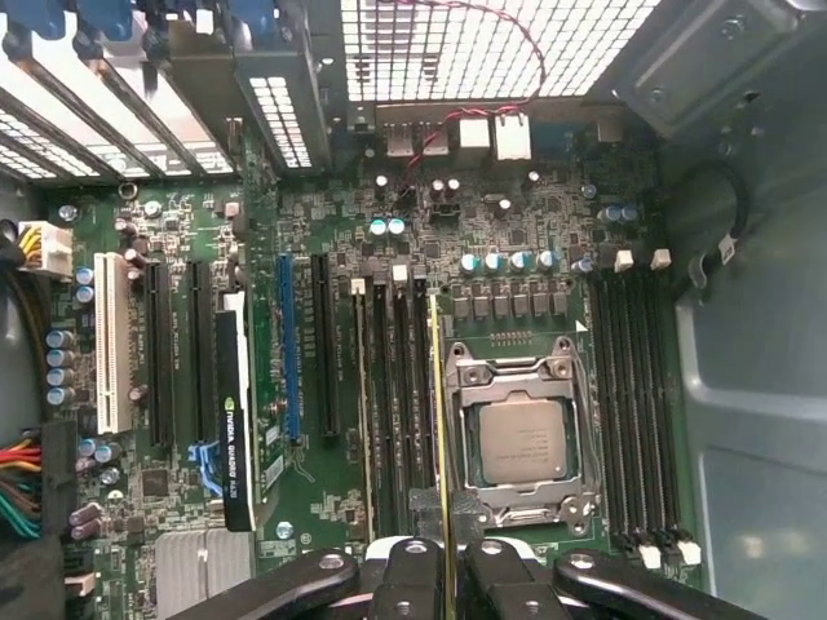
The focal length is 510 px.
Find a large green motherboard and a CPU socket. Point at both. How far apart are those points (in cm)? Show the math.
Large green motherboard: at (314, 278), depth ≈ 25.6 cm
CPU socket: at (521, 432), depth ≈ 25.7 cm
Difference in the image plane ≈ 12.9 cm
Depth difference = 25.7 - 25.6 = 0.1 cm
Total distance = √(difference in the image plane² + depth difference²) = √(12.9² + 0.1²) = 12.9 cm
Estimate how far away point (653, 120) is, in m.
0.228
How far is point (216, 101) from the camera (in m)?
0.183
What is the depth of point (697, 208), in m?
0.252
